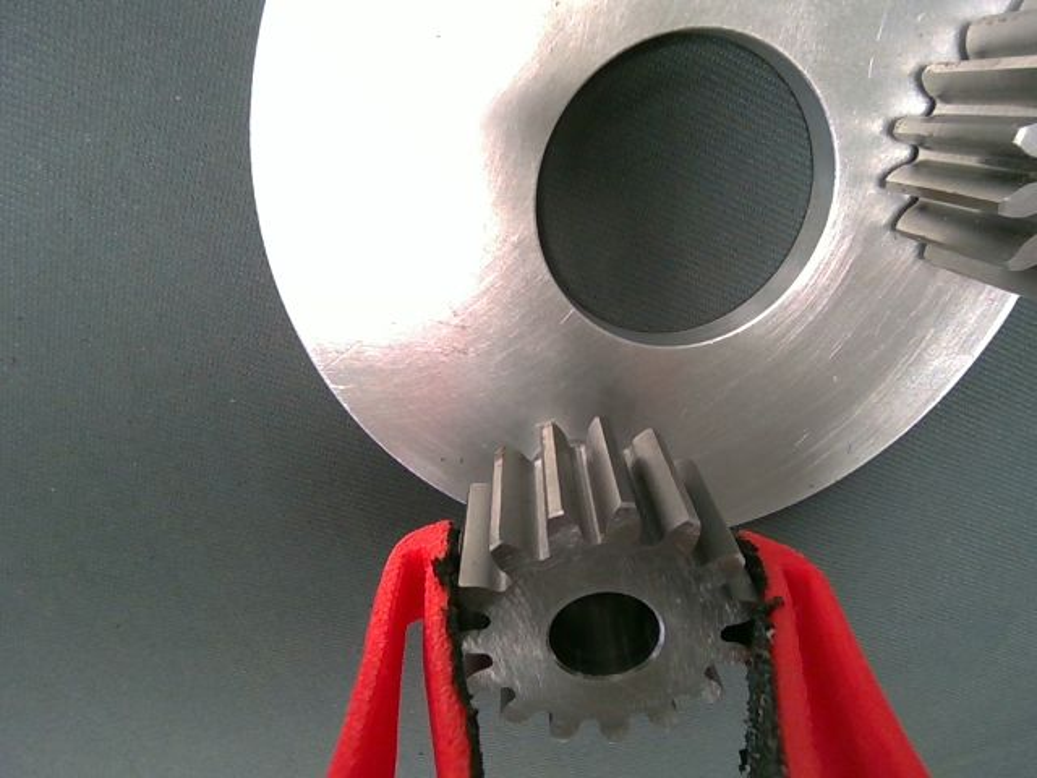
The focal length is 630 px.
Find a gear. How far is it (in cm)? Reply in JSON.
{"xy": [603, 574], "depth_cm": 7.9}
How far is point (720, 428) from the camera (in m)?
0.12
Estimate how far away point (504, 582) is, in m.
0.08
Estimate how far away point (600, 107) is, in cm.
9.8
